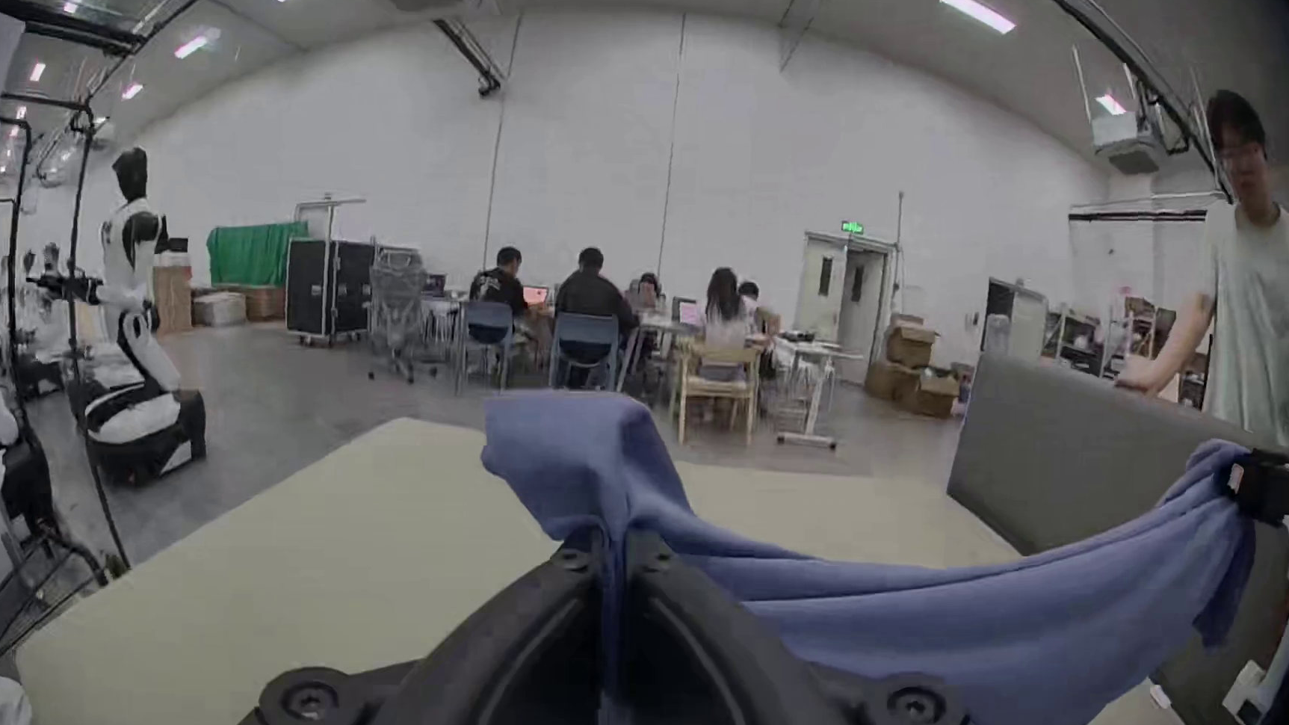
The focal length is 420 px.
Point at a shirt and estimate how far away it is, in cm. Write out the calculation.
Position in the image: (584, 291)
Endpoints: (559, 287), (630, 308)
Size in pixels = √((630 − 559)² + (308 − 287)²) = 74 px
Physical size ≈ 55.1 cm
Depth = focal length × physical size ÷ size in pixels = 420 × 55.1 ÷ 74 = 312.7 cm
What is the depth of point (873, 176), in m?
5.380
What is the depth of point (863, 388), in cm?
584.5
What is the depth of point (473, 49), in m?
4.480
